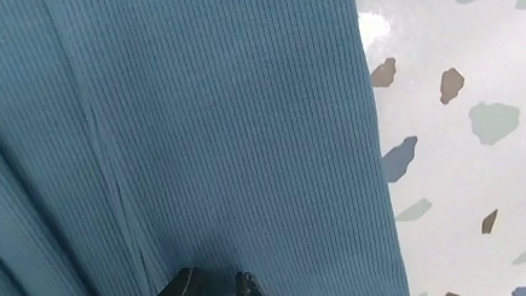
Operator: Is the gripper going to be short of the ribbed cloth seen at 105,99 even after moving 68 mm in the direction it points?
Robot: No.
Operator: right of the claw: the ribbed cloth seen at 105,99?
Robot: No.
